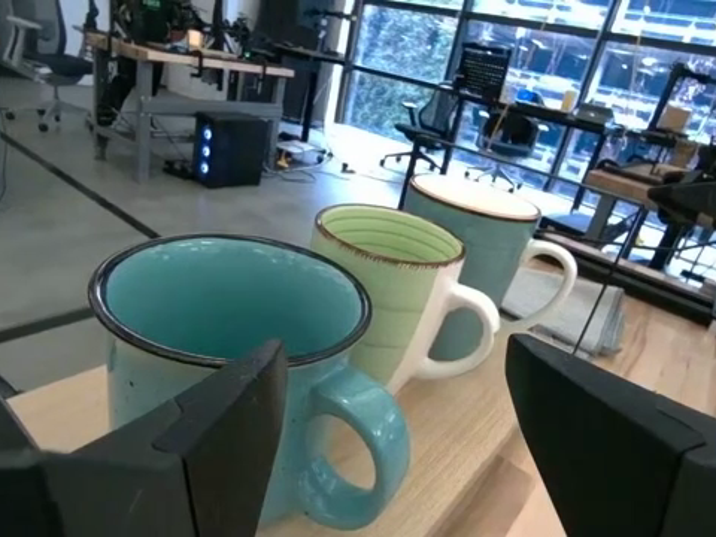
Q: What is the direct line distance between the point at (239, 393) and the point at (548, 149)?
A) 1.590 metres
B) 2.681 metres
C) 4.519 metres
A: C
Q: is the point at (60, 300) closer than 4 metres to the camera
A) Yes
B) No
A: A
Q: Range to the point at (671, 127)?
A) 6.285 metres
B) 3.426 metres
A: B
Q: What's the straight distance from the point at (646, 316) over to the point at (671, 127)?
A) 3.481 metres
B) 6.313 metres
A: A
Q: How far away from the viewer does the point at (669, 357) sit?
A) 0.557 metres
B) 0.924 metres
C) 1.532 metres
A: A
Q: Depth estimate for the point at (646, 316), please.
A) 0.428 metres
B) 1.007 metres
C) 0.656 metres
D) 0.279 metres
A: C
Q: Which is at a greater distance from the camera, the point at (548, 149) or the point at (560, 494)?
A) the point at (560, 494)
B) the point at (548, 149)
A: B
